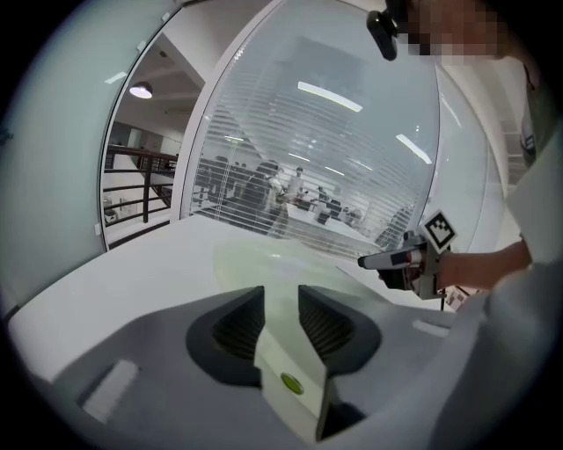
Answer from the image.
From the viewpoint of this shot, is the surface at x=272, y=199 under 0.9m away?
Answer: yep
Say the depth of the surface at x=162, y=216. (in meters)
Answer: 1.496m
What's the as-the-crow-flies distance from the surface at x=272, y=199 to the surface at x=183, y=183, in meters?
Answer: 0.359m
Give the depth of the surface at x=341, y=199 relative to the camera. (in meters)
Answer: 0.473m
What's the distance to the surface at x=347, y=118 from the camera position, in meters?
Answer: 0.385m
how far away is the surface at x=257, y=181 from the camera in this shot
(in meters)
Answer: 0.462m
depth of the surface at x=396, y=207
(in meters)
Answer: 0.467m
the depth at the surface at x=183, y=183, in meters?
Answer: 0.435m
